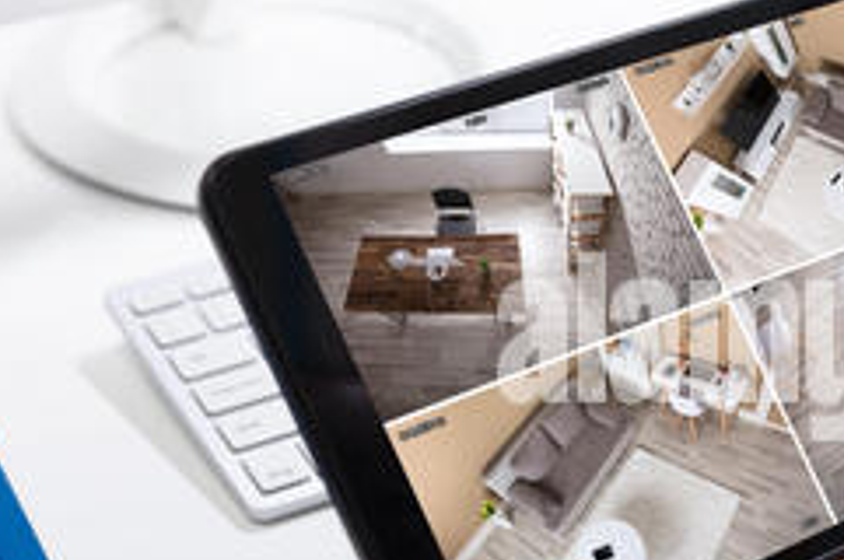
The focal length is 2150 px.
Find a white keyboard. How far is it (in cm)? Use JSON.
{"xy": [218, 386], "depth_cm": 72.6}
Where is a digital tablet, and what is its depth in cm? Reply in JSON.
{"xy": [653, 320], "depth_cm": 65.8}
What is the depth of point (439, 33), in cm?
91.4
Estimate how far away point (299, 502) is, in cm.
70.0
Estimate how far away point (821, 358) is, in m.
0.67
